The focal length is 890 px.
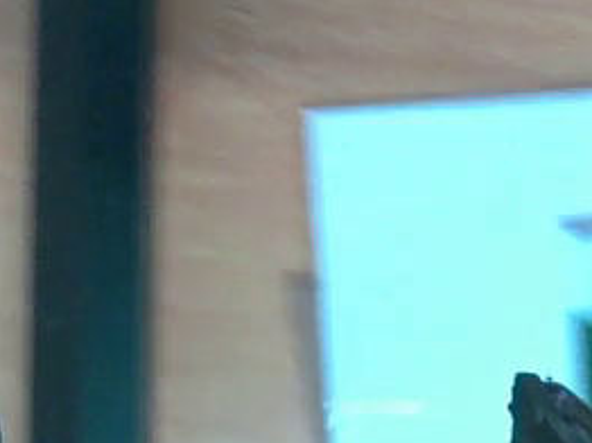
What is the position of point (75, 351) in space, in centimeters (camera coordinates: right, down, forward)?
(-4.5, 2.6, 18.1)

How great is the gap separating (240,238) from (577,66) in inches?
2.97

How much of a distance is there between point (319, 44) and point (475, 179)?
0.135 feet

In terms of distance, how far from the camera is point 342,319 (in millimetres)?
181

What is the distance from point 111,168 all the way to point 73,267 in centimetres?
2.2

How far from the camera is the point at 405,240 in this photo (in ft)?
0.591

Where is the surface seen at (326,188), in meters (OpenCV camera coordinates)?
(0.006, -0.007, 0.179)

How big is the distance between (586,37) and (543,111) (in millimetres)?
17

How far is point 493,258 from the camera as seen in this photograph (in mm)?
181

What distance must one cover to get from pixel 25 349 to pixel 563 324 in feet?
0.354

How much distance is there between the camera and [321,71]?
0.579ft

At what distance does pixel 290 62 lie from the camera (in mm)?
176

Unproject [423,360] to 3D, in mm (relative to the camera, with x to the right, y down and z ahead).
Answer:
(25, 27, 183)

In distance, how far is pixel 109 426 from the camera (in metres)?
0.183

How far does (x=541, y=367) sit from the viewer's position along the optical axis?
183 mm

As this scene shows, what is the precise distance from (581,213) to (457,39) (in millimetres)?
43

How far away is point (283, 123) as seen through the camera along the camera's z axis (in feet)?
0.582

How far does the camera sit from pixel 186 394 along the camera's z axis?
0.598ft
